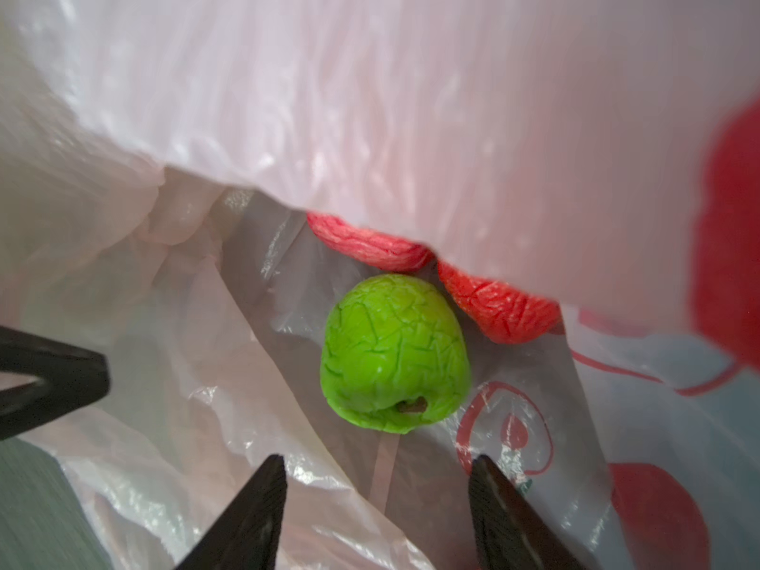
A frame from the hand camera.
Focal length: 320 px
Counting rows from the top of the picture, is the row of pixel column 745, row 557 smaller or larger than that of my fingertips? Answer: larger
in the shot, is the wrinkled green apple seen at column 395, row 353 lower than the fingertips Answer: no
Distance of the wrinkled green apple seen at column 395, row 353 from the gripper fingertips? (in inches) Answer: ~1.3 in
